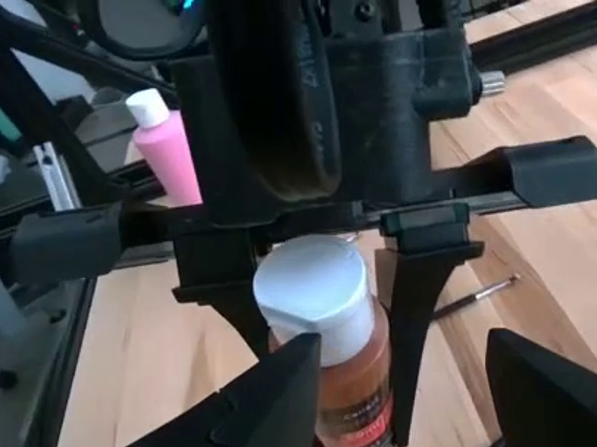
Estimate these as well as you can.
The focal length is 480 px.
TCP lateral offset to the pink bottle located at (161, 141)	19cm to the left
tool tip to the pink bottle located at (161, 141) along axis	32cm
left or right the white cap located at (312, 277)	left
